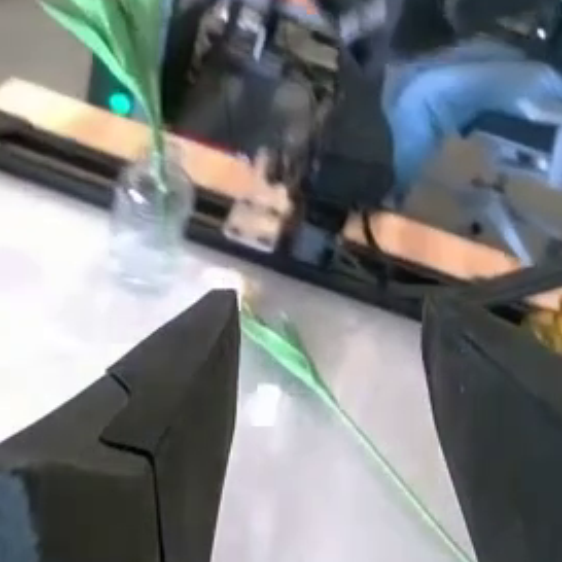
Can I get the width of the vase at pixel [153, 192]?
6.4cm.

